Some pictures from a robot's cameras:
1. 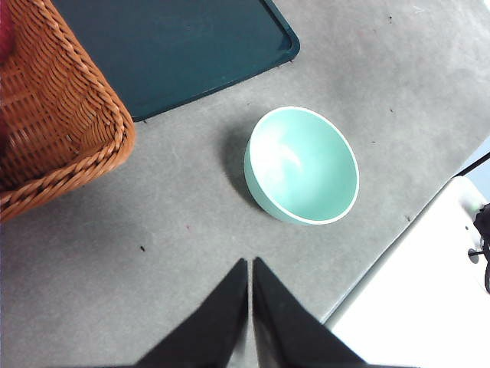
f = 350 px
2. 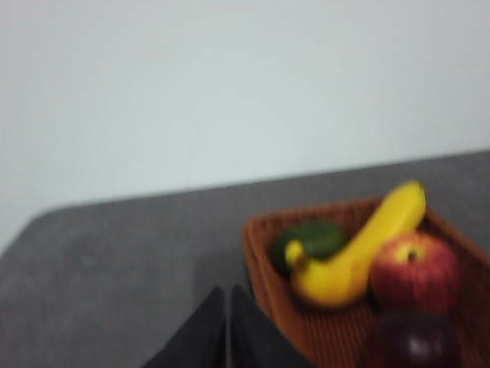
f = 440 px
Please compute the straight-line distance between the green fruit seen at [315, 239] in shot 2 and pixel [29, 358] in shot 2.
About 28.6 centimetres
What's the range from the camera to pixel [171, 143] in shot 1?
About 34.0 centimetres
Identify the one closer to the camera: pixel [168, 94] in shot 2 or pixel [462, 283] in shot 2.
Pixel [462, 283] in shot 2
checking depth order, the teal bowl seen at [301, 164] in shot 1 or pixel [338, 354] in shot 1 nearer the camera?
Pixel [338, 354] in shot 1
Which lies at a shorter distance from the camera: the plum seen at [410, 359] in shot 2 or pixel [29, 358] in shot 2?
The plum seen at [410, 359] in shot 2
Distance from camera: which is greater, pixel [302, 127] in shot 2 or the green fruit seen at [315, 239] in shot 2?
Pixel [302, 127] in shot 2
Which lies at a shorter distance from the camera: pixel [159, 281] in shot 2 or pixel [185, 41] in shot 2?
Pixel [159, 281] in shot 2
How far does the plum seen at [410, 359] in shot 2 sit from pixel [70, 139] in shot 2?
About 59.1 centimetres
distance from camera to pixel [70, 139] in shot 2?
About 69.6 centimetres
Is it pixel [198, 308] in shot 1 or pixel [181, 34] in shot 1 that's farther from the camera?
Pixel [181, 34] in shot 1
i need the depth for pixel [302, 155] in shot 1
About 39.3 centimetres
